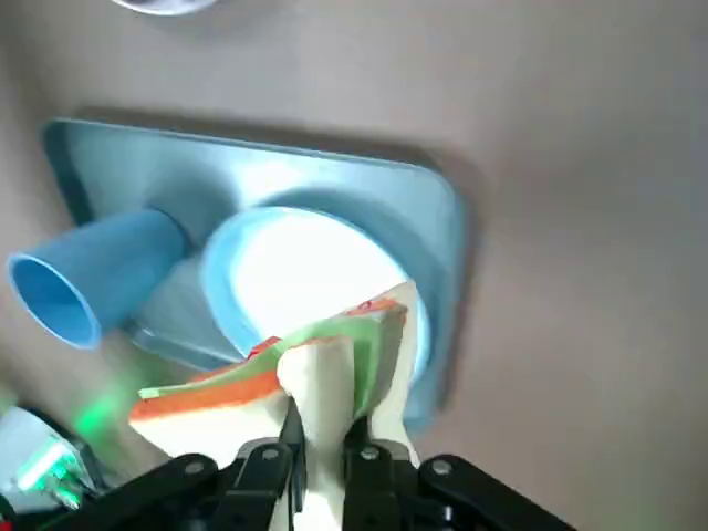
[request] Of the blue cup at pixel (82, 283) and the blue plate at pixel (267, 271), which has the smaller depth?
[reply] blue cup
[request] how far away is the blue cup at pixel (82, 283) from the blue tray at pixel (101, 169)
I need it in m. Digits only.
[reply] 0.119
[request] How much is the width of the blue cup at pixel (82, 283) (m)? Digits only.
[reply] 0.076
